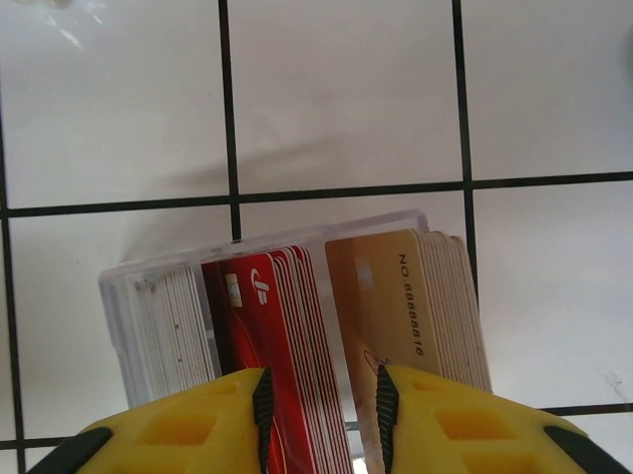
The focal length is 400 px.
what depth is the point at 282,224 at
A rough figure will do.
=> 7 inches
what depth is the point at 42,268 at
A rough figure will do.
=> 7 inches
what depth is the point at 61,78 at
A rough figure will do.
=> 7 inches
what depth is the point at 242,381 at
A rough figure will do.
=> 3 inches
